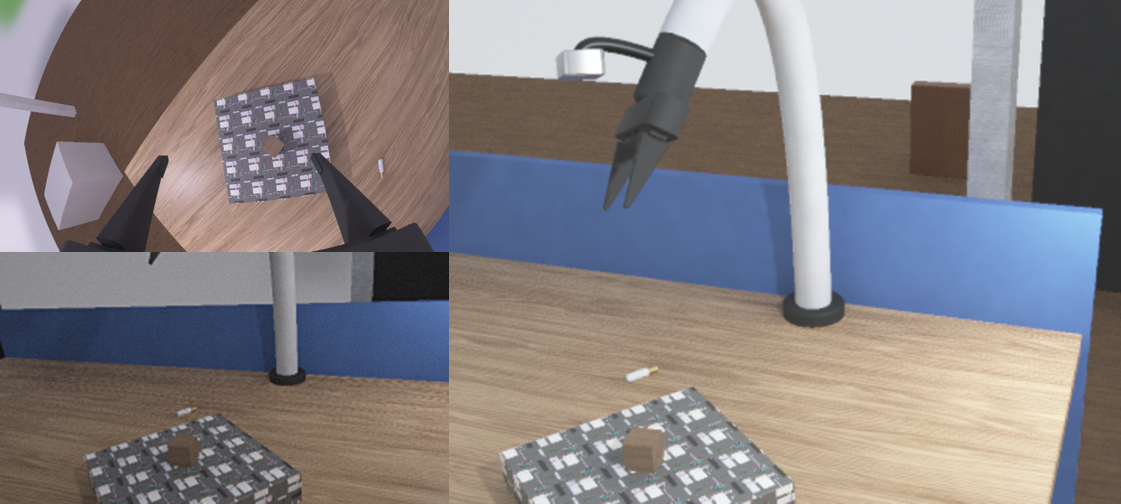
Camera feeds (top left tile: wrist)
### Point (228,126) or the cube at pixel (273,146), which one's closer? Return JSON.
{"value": "cube at pixel (273,146)"}

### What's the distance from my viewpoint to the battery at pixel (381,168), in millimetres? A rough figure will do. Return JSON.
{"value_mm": 331}

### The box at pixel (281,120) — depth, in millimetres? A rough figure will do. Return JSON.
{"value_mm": 388}

